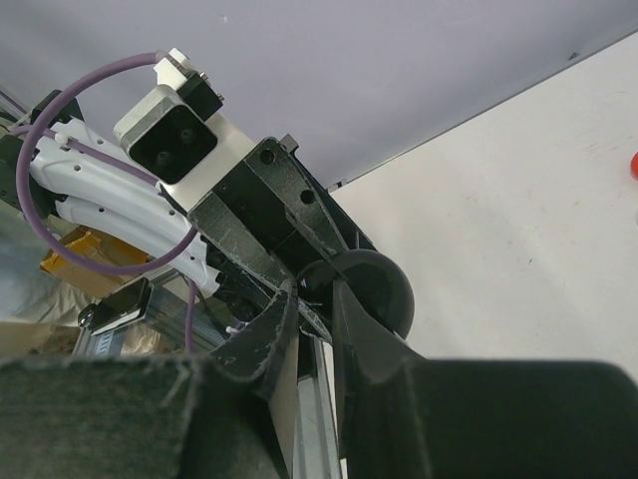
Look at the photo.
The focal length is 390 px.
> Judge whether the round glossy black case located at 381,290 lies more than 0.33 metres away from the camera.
no
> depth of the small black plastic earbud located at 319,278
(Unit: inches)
Maybe 5.9 inches.
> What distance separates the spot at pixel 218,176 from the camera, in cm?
23.1 centimetres from the camera.
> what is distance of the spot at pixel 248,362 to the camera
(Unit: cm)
7.4 centimetres or so.
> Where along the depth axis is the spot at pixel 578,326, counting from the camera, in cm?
Close to 37.6 centimetres.
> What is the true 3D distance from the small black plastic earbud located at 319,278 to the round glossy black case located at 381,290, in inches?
Close to 0.9 inches.
